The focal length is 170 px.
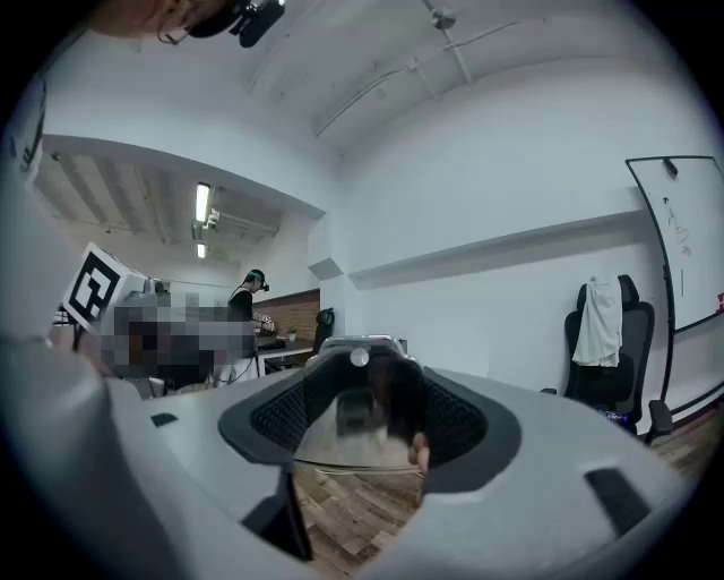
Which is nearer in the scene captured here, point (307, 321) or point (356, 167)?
point (356, 167)

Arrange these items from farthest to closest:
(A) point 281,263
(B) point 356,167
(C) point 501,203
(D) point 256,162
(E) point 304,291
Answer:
(A) point 281,263 > (E) point 304,291 > (B) point 356,167 > (D) point 256,162 > (C) point 501,203

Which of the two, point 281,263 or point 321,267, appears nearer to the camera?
point 321,267

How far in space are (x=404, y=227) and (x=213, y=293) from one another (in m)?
5.520

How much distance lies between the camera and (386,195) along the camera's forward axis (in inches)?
54.73

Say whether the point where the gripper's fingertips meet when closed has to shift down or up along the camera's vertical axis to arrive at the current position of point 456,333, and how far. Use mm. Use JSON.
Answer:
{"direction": "down", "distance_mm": 270}

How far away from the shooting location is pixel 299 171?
4.660ft

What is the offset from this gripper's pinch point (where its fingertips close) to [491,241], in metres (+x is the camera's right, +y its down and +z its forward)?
(0.794, -0.328, 0.783)

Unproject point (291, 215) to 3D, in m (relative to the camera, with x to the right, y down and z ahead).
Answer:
(-1.315, -1.289, 2.846)

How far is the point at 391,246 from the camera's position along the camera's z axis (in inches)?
51.03

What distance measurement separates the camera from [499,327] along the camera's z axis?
0.888 meters

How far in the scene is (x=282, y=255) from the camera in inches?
111.86

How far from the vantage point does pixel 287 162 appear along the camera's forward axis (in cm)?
132.7

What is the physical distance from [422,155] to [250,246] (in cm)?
485.2

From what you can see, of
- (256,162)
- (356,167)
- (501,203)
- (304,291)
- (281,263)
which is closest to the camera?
(501,203)

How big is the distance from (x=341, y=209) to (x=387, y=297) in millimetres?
1071

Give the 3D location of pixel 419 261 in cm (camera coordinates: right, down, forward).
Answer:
(43.0, -19.7, 127.6)

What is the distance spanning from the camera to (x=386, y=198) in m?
1.385

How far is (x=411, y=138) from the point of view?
1.260 meters

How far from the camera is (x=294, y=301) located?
2524 millimetres

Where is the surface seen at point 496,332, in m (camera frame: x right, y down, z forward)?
(0.832, 0.288, 0.897)

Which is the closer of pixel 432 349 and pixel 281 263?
pixel 432 349

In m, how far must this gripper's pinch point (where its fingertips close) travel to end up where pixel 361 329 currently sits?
1.557

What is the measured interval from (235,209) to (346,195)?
2.454 metres

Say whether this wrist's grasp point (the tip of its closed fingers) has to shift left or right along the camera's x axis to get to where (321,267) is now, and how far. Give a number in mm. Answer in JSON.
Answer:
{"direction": "left", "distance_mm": 407}

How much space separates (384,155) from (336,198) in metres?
0.673

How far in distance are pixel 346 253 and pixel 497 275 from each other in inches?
50.14
